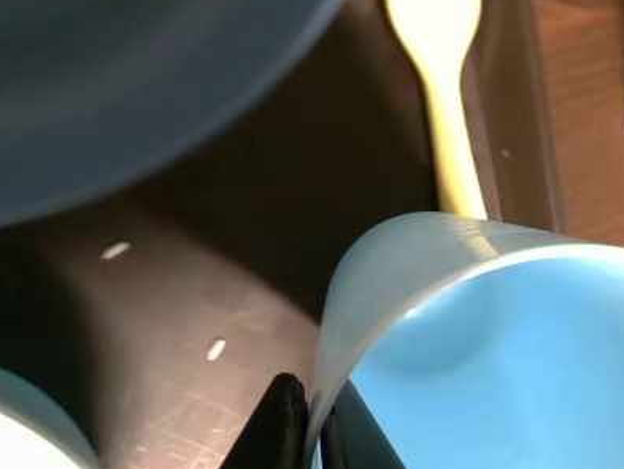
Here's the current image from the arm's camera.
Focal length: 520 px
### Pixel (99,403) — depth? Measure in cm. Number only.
14.3

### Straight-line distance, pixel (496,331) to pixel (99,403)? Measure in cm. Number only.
11.1

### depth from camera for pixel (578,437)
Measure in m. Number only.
0.108

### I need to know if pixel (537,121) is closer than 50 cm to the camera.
Yes.

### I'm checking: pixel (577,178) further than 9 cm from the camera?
Yes.

